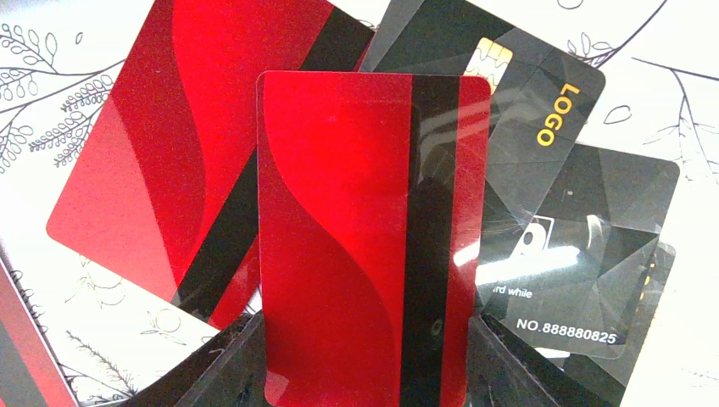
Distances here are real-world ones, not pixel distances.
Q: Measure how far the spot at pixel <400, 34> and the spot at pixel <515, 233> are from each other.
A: The distance is about 5.6 centimeters.
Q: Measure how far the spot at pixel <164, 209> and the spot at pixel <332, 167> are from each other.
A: The distance is about 4.4 centimeters.
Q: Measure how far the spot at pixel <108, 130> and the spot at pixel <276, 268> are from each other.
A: The distance is about 5.3 centimeters.
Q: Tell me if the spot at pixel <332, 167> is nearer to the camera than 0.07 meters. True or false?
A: False
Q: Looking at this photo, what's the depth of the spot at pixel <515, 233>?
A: I'd say 9.3 centimeters.
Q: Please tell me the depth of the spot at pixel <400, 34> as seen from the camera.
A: Its depth is about 8.5 centimeters.
